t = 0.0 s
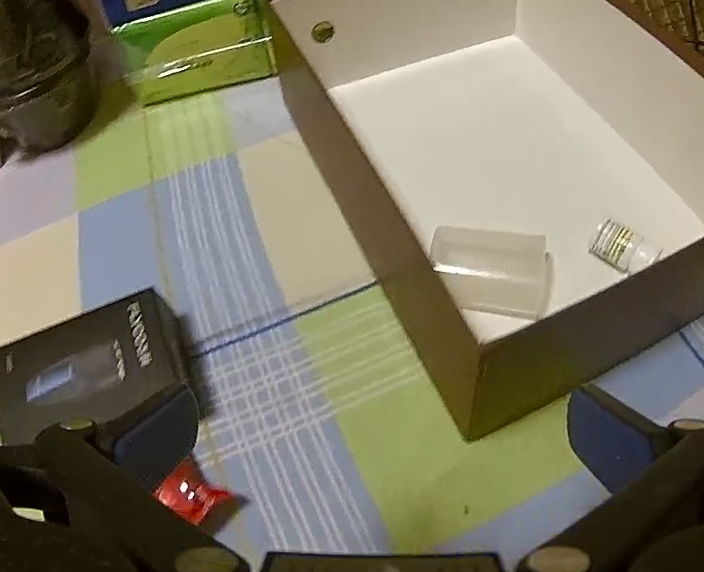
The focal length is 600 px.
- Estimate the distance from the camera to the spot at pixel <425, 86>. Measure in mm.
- About 517 millimetres
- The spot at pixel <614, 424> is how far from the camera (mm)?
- About 114 millimetres
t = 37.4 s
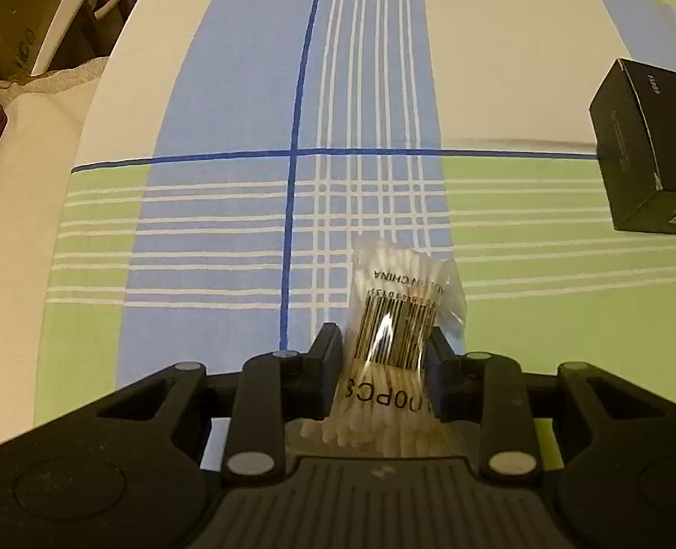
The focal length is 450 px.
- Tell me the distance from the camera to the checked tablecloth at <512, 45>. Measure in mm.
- About 234 millimetres
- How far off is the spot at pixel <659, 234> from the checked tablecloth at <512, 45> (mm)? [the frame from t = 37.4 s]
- About 145 millimetres
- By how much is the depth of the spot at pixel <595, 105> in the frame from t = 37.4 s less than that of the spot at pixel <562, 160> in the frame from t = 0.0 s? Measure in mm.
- 247 millimetres
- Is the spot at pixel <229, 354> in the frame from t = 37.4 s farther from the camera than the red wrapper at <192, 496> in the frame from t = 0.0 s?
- No
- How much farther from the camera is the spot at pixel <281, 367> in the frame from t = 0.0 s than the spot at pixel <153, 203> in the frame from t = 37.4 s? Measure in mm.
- 175 millimetres
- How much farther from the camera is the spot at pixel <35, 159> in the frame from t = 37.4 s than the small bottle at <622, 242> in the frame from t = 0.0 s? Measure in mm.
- 192 millimetres
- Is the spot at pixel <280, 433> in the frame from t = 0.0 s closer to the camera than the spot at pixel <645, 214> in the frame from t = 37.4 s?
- No
